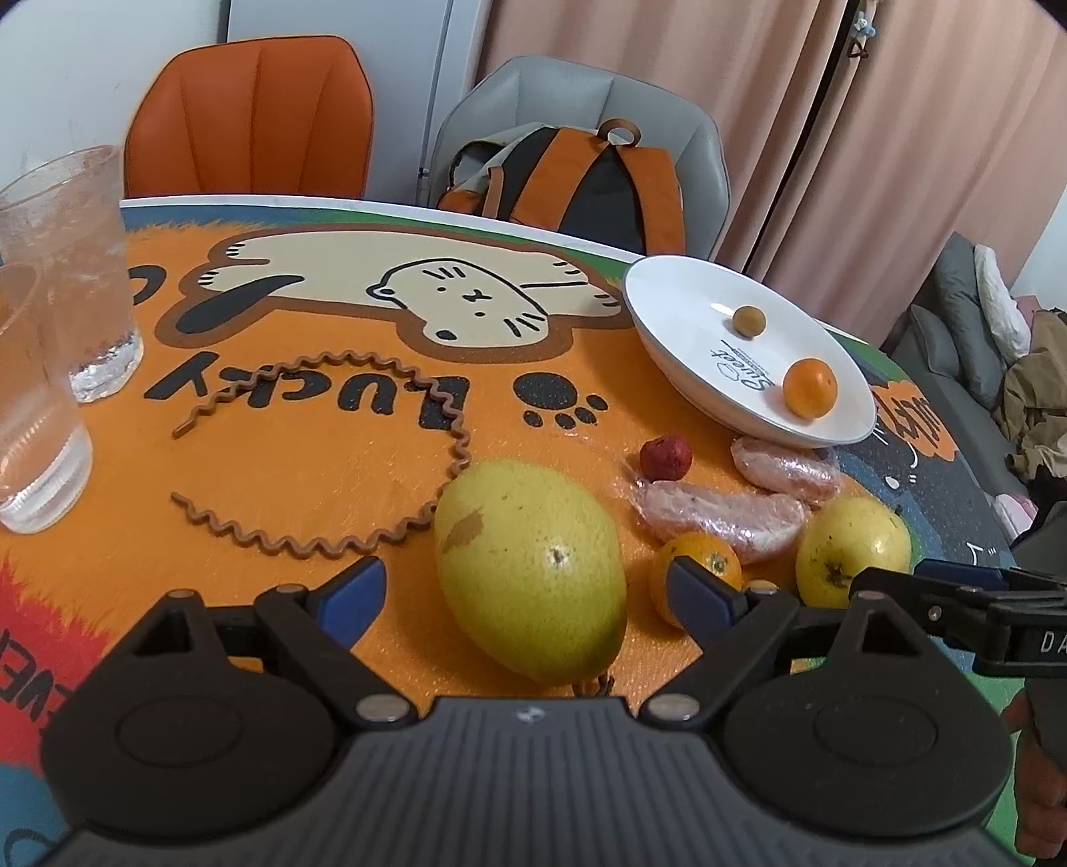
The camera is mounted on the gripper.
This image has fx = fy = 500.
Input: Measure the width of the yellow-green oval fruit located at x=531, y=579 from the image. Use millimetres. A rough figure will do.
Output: 58 millimetres
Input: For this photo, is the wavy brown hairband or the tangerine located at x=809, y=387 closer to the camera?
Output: the wavy brown hairband
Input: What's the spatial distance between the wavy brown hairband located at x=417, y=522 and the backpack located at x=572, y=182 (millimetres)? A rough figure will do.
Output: 593 millimetres
